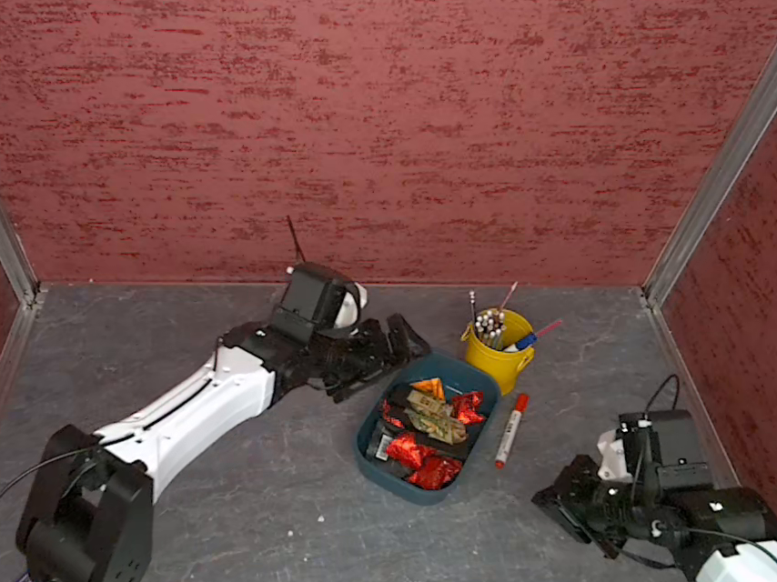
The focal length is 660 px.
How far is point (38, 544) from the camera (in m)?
0.52
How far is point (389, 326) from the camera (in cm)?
79.5
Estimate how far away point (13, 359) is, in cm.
117.4
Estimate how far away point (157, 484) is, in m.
0.52
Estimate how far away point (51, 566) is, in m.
0.52
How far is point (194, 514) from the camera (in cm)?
94.9
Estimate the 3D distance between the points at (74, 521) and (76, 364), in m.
0.64
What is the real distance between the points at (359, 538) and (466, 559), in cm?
14.9
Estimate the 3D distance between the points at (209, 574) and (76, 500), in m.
0.40
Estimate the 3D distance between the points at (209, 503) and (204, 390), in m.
0.42
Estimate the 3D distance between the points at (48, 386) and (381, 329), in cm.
60.9
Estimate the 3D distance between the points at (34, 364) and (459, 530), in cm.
74.9
